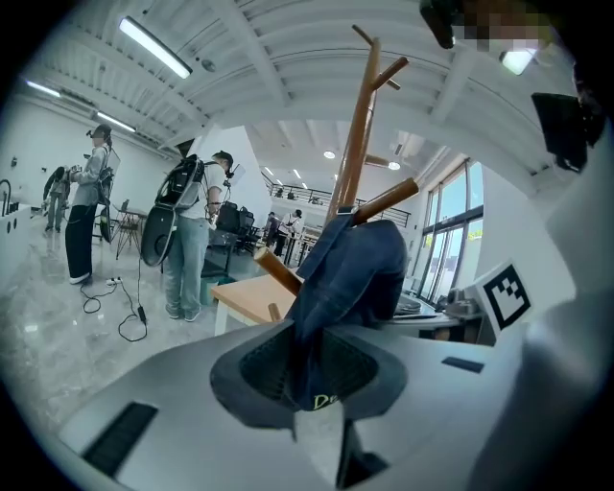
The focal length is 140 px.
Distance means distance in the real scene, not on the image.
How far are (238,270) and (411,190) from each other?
7.777ft

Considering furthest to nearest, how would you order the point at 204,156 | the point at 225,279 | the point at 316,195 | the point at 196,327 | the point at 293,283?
1. the point at 316,195
2. the point at 204,156
3. the point at 225,279
4. the point at 196,327
5. the point at 293,283

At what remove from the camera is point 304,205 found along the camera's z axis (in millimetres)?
6379

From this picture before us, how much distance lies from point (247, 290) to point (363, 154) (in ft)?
1.915

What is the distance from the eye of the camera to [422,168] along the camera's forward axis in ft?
13.570

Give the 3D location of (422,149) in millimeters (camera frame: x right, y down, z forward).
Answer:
(3837, -3221, 3451)

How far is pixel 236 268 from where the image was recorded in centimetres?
218.8

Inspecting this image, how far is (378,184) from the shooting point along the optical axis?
5557mm

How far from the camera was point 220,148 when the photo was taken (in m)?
2.323

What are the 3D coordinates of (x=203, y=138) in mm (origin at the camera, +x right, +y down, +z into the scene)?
(-1839, -1961, 1930)

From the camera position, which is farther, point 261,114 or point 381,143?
point 381,143

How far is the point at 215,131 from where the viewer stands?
79.70 inches

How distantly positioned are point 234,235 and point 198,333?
1.140m

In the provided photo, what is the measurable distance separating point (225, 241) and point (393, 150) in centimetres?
591.2

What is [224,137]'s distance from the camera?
2.313m

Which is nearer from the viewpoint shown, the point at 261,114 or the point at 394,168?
the point at 261,114

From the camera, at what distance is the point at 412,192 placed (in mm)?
113

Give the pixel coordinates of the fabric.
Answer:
[351,278]
